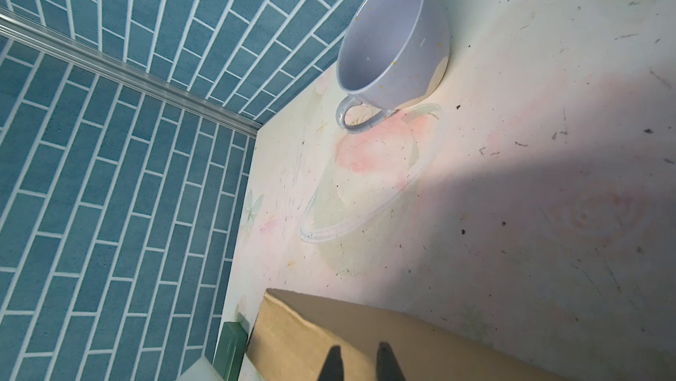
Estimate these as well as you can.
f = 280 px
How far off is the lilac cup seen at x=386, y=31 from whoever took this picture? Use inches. 12.7 inches
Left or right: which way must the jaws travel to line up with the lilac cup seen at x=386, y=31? right
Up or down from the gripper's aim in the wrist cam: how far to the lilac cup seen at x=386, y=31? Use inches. up by 4.0 inches
